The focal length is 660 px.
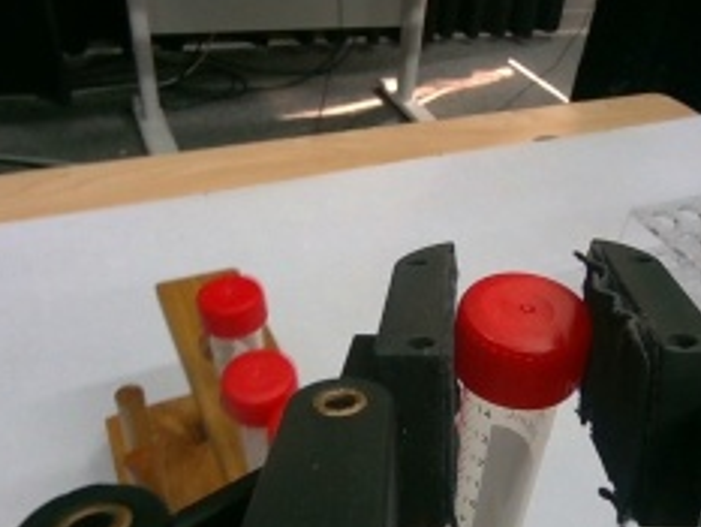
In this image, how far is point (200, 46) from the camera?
224.5cm

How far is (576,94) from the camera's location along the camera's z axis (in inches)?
68.54

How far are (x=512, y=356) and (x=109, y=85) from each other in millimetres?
2145

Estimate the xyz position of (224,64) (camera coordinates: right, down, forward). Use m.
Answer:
(-0.391, -0.636, 2.203)

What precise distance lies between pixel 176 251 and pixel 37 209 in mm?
129

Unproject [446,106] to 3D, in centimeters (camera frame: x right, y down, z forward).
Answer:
(31.4, -50.2, 208.9)

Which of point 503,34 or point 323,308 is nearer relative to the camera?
point 323,308

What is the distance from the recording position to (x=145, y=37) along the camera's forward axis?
1.697 meters

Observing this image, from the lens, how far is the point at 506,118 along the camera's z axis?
68.9 cm

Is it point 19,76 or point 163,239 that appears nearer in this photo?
point 163,239

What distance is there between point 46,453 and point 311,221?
226 millimetres

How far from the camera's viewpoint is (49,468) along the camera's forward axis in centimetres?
31.6

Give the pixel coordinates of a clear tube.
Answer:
(491, 504)

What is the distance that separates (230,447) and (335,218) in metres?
0.279

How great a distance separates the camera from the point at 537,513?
30.0 cm

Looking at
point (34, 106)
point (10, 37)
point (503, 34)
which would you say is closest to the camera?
point (10, 37)

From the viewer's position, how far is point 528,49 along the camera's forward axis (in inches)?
102.16

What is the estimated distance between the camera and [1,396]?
348 millimetres
